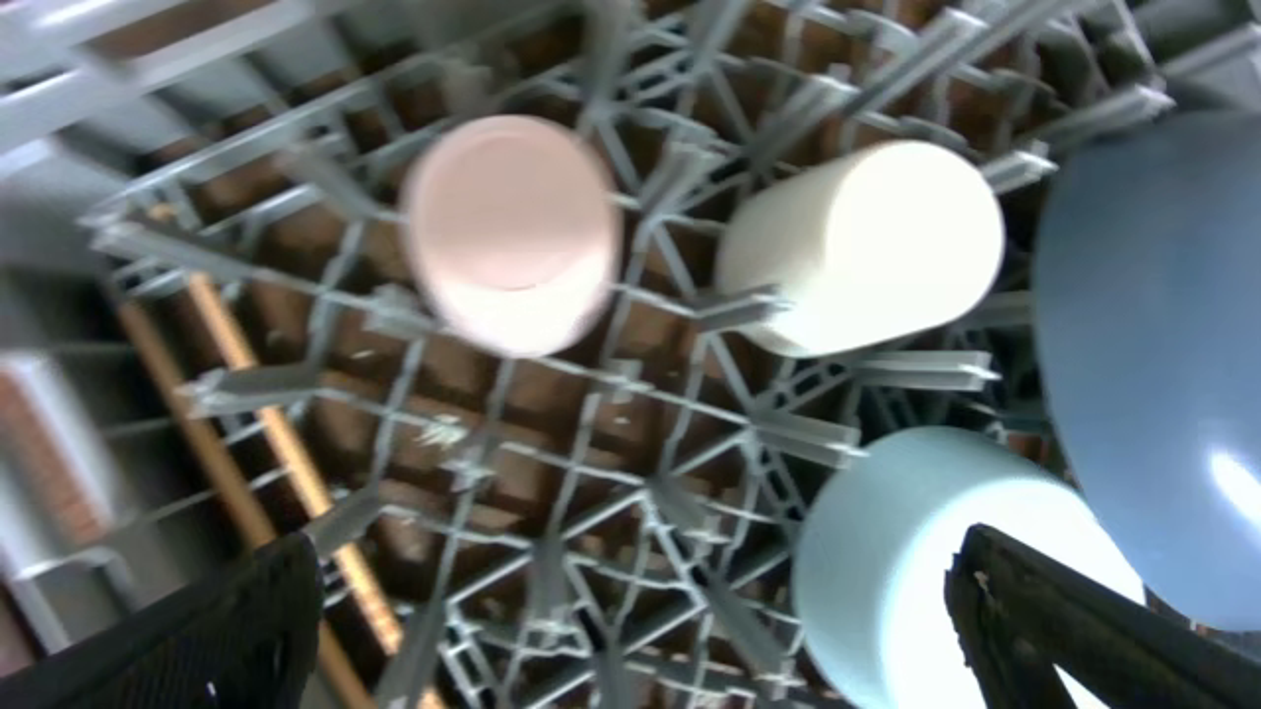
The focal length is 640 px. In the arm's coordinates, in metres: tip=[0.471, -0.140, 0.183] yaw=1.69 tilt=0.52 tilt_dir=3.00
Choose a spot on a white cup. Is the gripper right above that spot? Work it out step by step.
White cup: at (869, 235)
Where the gripper would land: (566, 467)
Error right in the image: about 0.081 m
Error up in the image: about 0.075 m
Image right, in the arm's axes = (cos(yaw), sin(yaw)) = (cos(1.69), sin(1.69)) = (-0.119, 0.993)
Image up, in the arm's axes = (-sin(yaw), cos(yaw)) = (-0.993, -0.119)
Move = error right * image right + error up * image up = 0.081 * (-0.119, 0.993) + 0.075 * (-0.993, -0.119) = (-0.084, 0.072) m
Goal = tip + move = (0.471, -0.140) + (-0.084, 0.072) = (0.387, -0.068) m
Distance to move = sqrt((-0.084)^2 + 0.072^2) = 0.111 m
Lined up (within 0.02 m)? 0.111 >= 0.02, so no
